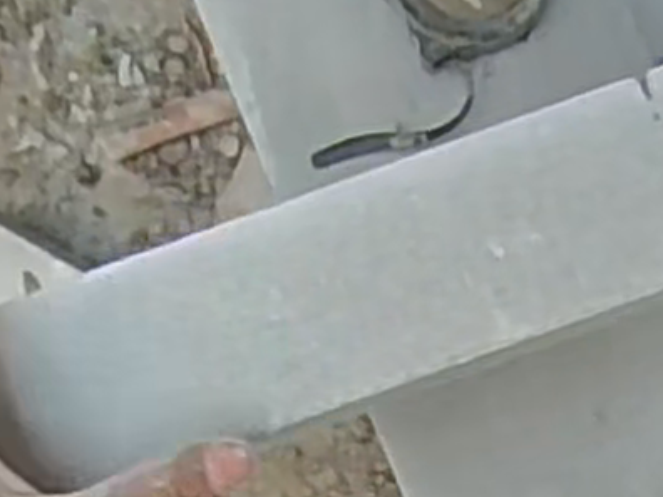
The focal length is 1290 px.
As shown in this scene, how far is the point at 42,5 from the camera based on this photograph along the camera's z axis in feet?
3.542

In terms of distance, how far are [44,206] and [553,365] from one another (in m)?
0.557

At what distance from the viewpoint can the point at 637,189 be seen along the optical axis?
436 millimetres

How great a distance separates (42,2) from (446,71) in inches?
21.16

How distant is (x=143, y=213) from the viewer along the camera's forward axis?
40.68 inches

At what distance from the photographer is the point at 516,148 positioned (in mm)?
444

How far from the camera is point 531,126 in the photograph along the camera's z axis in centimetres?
44.4

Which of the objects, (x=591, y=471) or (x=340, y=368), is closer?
(x=340, y=368)

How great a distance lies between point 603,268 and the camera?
43.4 centimetres

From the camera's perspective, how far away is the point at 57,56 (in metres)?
1.057

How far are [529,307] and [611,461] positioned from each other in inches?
8.38

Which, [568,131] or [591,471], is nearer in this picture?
[568,131]

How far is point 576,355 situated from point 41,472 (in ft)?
0.912

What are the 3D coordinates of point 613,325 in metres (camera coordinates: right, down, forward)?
(0.137, 0.037, 0.618)

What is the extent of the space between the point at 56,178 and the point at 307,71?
44.8cm

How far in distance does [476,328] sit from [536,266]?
29 millimetres

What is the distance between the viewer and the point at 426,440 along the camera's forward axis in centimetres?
62.4

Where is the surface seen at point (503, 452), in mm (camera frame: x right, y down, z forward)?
(84, 100, 624)

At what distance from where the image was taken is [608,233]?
43.5cm

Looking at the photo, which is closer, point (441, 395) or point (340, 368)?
point (340, 368)

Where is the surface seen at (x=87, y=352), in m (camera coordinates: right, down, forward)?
(-0.082, 0.035, 0.448)
